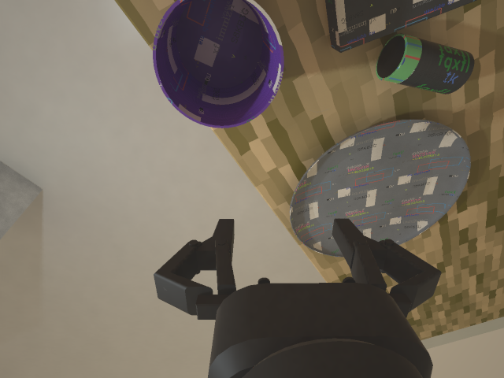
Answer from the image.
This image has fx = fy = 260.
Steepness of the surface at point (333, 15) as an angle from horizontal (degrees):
89 degrees
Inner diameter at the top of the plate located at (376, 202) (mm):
203 millimeters
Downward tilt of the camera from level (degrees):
51 degrees
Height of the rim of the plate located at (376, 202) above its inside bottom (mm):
13 millimeters
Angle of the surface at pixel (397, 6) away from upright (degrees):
90 degrees
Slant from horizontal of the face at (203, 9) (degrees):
0 degrees
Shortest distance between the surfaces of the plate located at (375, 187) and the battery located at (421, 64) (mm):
25 millimeters
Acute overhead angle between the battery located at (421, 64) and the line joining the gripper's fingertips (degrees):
12 degrees
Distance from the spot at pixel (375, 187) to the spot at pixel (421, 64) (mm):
148 millimeters
